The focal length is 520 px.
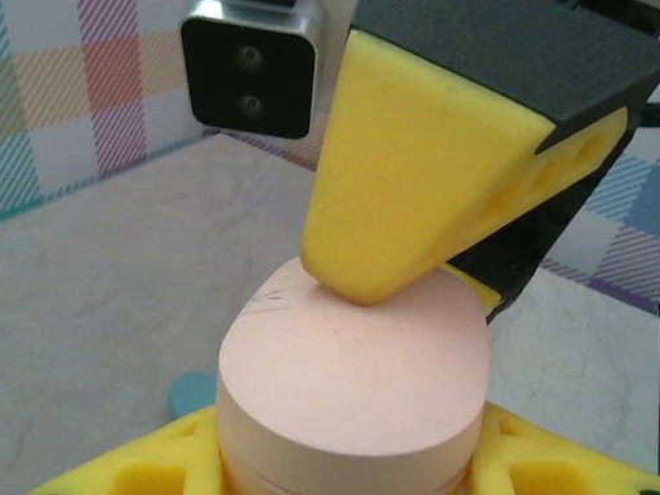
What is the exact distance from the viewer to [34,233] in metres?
0.581

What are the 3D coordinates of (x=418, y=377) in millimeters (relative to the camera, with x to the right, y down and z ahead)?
(12, 18, 69)

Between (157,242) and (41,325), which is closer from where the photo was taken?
(41,325)

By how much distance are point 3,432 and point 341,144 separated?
0.422 metres

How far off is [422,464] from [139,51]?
761mm

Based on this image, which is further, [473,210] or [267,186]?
[267,186]

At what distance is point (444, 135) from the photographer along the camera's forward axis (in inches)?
2.88

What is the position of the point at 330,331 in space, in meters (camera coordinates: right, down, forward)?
(0.000, 0.012, 0.076)

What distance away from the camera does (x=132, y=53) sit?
0.701m

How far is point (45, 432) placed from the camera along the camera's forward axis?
391 millimetres

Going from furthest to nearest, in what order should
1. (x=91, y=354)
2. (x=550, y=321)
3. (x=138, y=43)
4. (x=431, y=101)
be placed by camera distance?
1. (x=138, y=43)
2. (x=550, y=321)
3. (x=91, y=354)
4. (x=431, y=101)

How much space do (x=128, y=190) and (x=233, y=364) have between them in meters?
0.669

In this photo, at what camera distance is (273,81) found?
157 millimetres

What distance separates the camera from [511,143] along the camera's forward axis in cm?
7.0

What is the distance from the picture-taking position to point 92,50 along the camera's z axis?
25.40 inches

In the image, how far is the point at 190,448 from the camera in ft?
0.257

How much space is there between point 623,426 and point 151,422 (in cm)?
43.0

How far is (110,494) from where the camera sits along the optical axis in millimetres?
69

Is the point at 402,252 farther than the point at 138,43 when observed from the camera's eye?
No

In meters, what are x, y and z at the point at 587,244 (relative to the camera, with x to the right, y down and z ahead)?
(0.355, -0.004, 0.697)

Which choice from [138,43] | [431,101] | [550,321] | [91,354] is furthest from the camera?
[138,43]

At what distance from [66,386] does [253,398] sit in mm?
428
